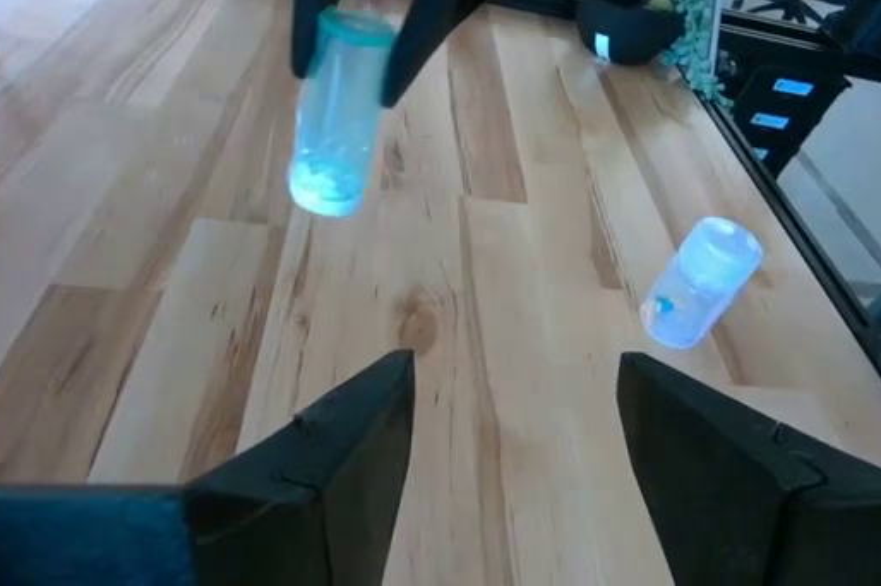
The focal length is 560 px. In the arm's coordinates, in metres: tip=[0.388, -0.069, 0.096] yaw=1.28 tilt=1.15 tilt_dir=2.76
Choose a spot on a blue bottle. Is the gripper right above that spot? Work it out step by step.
Blue bottle: at (719, 257)
Spot straight below the gripper: (443, 565)
Offset right in the picture ≈ 0.104 m
Offset up in the picture ≈ 0.113 m
Picture right, in the arm's axes = (cos(yaw), sin(yaw)) = (cos(1.28), sin(1.28)) = (0.287, 0.958)
Picture up, in the arm's axes = (-sin(yaw), cos(yaw)) = (-0.958, 0.287)
Move = offset right × picture right + offset up × picture up = 0.104 × (0.287, 0.958) + 0.113 × (-0.958, 0.287) = (-0.078, 0.132) m
Goal = tip + move = (0.388, -0.069) + (-0.078, 0.132) = (0.310, 0.063) m
Length of the move = √((-0.078)² + 0.132²) = 0.153 m
Lined up (within 0.02 m)? 0.153 ≥ 0.02, so no
